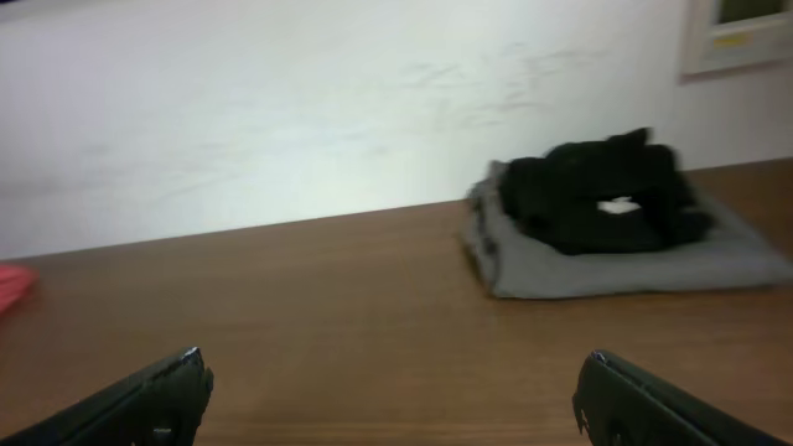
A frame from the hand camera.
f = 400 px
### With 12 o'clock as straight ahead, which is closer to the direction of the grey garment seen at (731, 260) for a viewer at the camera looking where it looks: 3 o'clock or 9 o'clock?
3 o'clock.

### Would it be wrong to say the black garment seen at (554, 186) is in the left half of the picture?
Yes.

